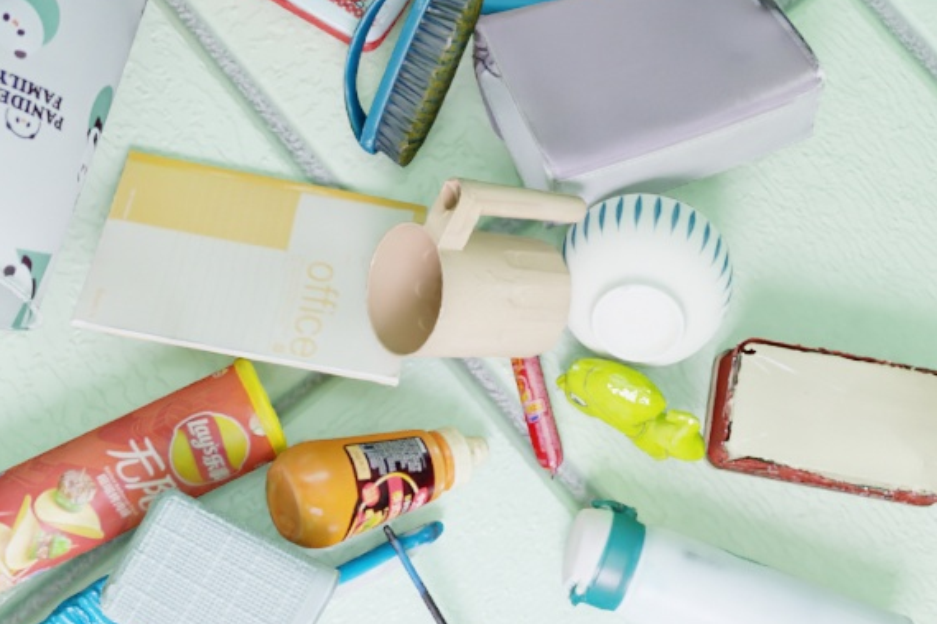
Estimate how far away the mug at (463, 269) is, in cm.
94.2
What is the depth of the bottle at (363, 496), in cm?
95.4
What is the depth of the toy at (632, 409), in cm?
98.3
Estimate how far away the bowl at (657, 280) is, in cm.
97.1
